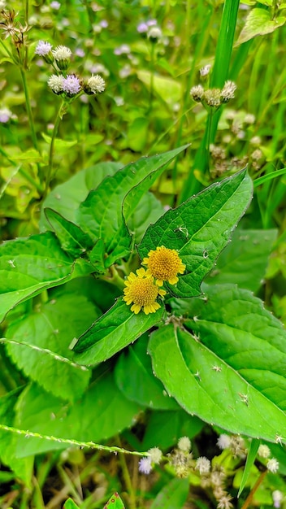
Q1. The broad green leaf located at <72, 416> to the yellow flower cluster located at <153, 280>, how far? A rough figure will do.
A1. 6 cm.

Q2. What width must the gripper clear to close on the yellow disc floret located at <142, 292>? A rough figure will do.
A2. 1 cm.

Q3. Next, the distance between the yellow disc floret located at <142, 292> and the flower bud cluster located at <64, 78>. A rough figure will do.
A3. 7 cm.

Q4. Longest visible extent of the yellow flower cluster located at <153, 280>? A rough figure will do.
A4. 2 cm.

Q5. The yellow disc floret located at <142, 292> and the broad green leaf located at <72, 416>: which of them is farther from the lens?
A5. The broad green leaf.

